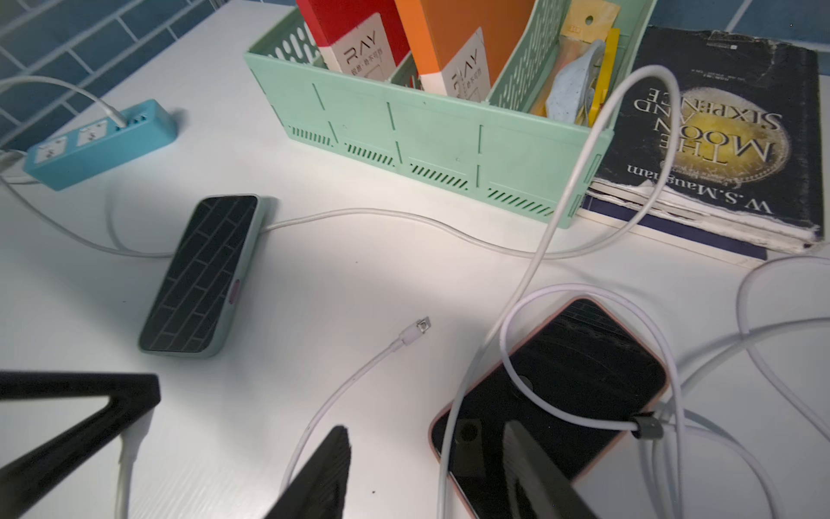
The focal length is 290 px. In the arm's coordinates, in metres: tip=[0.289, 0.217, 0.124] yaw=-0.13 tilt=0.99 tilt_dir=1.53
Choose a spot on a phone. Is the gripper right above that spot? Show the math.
Phone: pixel (191, 312)
Where the gripper would land: (441, 441)
Offset right in the picture ~ -0.210 m
Offset up in the picture ~ 0.088 m
Picture right, in the arm's axes = (cos(yaw), sin(yaw)) = (cos(-0.13), sin(-0.13)) = (0.992, -0.130)
Picture up, in the arm's axes = (-sin(yaw), cos(yaw)) = (0.130, 0.992)
Move = offset right * picture right + offset up * picture up = -0.210 * (0.992, -0.130) + 0.088 * (0.130, 0.992) = (-0.197, 0.115) m
Goal = tip + move = (0.289, 0.217) + (-0.197, 0.115) = (0.092, 0.332) m
Distance to move = sqrt((-0.197)**2 + 0.115**2) = 0.228 m
Lined up (within 0.02 m)? 0.228 >= 0.02, so no
